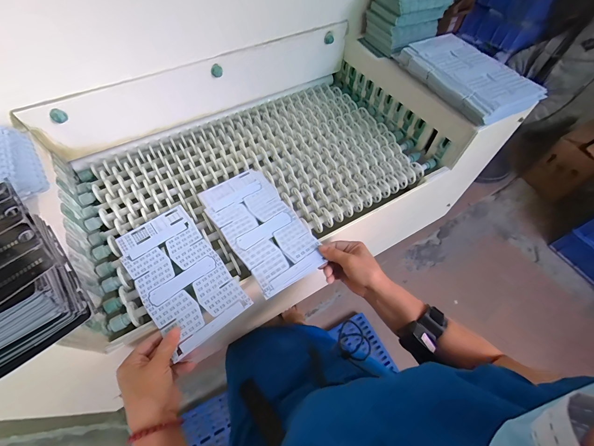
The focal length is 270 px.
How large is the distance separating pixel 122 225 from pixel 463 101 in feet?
2.202

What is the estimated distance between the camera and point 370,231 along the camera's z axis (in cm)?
97.2

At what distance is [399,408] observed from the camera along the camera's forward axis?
0.784ft

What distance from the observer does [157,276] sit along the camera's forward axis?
0.440 m

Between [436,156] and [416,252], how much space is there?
102.2cm

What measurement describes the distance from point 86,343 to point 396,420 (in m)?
0.377

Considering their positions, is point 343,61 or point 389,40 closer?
point 389,40

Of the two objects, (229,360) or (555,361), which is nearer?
(229,360)

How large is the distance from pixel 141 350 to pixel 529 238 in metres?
1.889

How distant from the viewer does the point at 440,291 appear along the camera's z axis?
148.7cm

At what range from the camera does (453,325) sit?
0.420 metres

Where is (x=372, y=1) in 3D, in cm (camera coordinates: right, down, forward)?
(18.1, -52.7, 64.9)

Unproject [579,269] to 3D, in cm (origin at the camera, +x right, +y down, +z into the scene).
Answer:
(141.6, 23.5, 136.7)

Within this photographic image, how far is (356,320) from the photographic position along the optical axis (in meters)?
0.637

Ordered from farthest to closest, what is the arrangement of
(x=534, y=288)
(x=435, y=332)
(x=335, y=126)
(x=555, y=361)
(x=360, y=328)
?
(x=534, y=288)
(x=555, y=361)
(x=335, y=126)
(x=360, y=328)
(x=435, y=332)

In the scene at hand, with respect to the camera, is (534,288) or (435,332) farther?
(534,288)

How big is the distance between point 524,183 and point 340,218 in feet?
5.878

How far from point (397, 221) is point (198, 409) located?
1.091m

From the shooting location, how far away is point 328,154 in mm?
624

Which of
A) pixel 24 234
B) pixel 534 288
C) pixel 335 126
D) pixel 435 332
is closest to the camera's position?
pixel 24 234

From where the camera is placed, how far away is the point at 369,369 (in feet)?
1.692

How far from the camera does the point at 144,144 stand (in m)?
0.639

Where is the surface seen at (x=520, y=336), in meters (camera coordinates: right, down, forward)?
(1.134, 0.575, 1.383)
